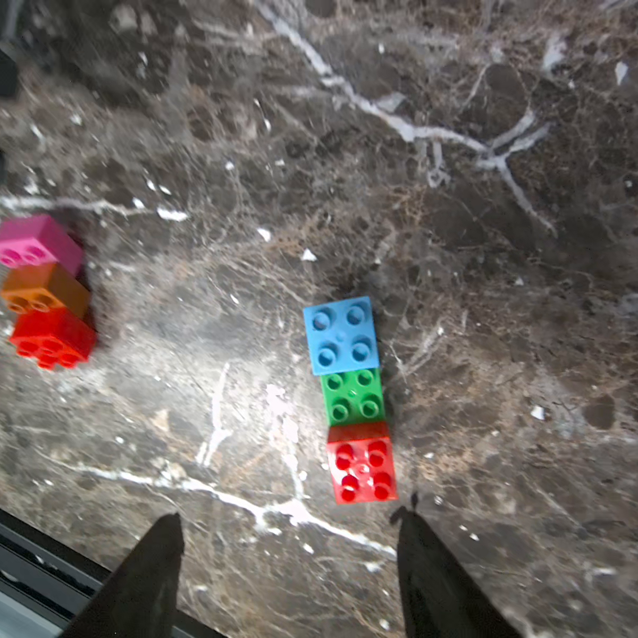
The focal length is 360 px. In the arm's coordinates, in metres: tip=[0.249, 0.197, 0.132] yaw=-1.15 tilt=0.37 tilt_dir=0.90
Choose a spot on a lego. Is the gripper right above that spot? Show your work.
Lego: at (353, 397)
Spot straight below the gripper: (319, 397)
Gap right in the picture ≈ 0.018 m
Gap up in the picture ≈ 0.002 m
Picture right, in the arm's axes = (cos(yaw), sin(yaw)) = (cos(-1.15), sin(-1.15)) = (0.408, -0.913)
Picture up, in the arm's axes = (-sin(yaw), cos(yaw)) = (0.913, 0.408)
Move = gap right · picture right + gap up · picture up = 0.018 · (0.408, -0.913) + 0.002 · (0.913, 0.408) = (0.009, -0.016) m
New position = tip + move = (0.249, 0.197) + (0.009, -0.016) = (0.258, 0.181) m
Distance to move = √(0.009² + (-0.016)²) = 0.018 m
Lined up (within 0.02 m)? 0.018 < 0.02, so yes
